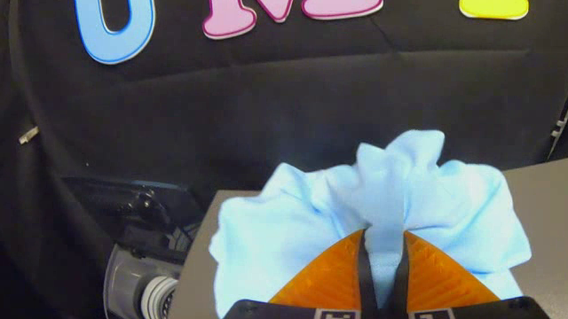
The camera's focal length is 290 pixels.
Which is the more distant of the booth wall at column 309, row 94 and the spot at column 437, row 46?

The booth wall at column 309, row 94

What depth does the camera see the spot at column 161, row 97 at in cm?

64.8 cm

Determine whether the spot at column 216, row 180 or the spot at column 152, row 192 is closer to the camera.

The spot at column 152, row 192

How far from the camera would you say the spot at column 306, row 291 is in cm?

10.1 cm

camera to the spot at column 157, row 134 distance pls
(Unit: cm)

72.5 cm

